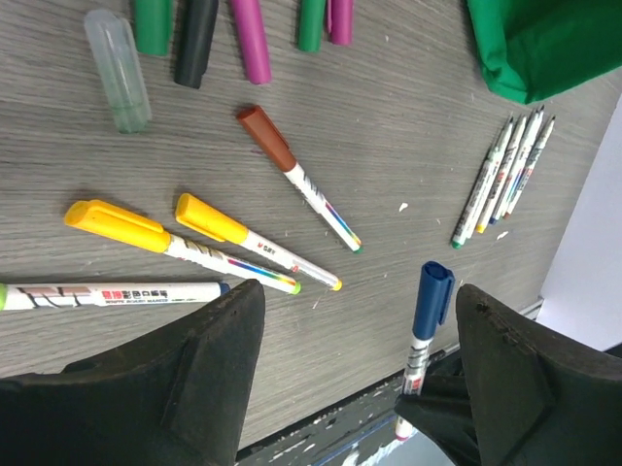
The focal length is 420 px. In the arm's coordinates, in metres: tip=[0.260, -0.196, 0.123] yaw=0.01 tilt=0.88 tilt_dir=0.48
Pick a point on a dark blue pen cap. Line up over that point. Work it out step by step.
Dark blue pen cap: pixel (435, 276)
Where the gripper would land: (211, 204)
Gap right in the image ≈ 0.037 m
Gap up in the image ≈ -0.011 m
Image right, in the arm's axes = (cos(yaw), sin(yaw)) = (cos(0.01), sin(0.01)) = (1.000, 0.010)
Image up, in the arm's axes = (-sin(yaw), cos(yaw)) = (-0.010, 1.000)
Move = gap right * image right + gap up * image up = 0.037 * (1.000, 0.010) + (-0.011) * (-0.010, 1.000) = (0.037, -0.011) m
New position = tip + move = (0.260, -0.196) + (0.037, -0.011) = (0.297, -0.207) m
Distance to move = sqrt(0.037^2 + (-0.011)^2) = 0.039 m
Lined up before the move (within 0.02 m)? 0.039 >= 0.02, so no
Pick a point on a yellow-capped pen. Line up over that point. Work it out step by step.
Yellow-capped pen: pixel (94, 216)
Where the gripper would land: (211, 204)
Gap right in the image ≈ -0.051 m
Gap up in the image ≈ 0.014 m (as if seen from straight overhead; perspective puts the point's pixel below the landing spot)
Image right, in the arm's axes = (cos(yaw), sin(yaw)) = (cos(0.01), sin(0.01)) = (1.000, 0.010)
Image up, in the arm's axes = (-sin(yaw), cos(yaw)) = (-0.010, 1.000)
Move = gap right * image right + gap up * image up = -0.051 * (1.000, 0.010) + 0.014 * (-0.010, 1.000) = (-0.051, 0.013) m
New position = tip + move = (0.260, -0.196) + (-0.051, 0.013) = (0.209, -0.183) m
Distance to move = sqrt((-0.051)^2 + 0.013^2) = 0.053 m
Lined up before the move (within 0.02 m)? 0.053 >= 0.02, so no
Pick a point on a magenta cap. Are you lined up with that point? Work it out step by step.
Magenta cap: pixel (255, 26)
Where the gripper would land: (211, 204)
Gap right in the image ≈ 0.032 m
Gap up in the image ≈ 0.079 m
Image right, in the arm's axes = (cos(yaw), sin(yaw)) = (cos(0.01), sin(0.01)) = (1.000, 0.010)
Image up, in the arm's axes = (-sin(yaw), cos(yaw)) = (-0.010, 1.000)
Move = gap right * image right + gap up * image up = 0.032 * (1.000, 0.010) + 0.079 * (-0.010, 1.000) = (0.031, 0.079) m
New position = tip + move = (0.260, -0.196) + (0.031, 0.079) = (0.291, -0.117) m
Distance to move = sqrt(0.031^2 + 0.079^2) = 0.085 m
Lined up (within 0.02 m)? 0.085 >= 0.02, so no
